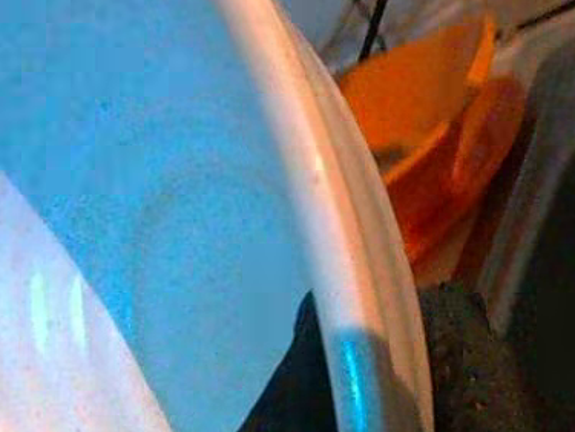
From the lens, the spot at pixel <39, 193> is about 155 mm away.
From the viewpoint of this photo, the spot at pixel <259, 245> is 118 mm away.
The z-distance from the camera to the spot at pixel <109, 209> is 146 mm.
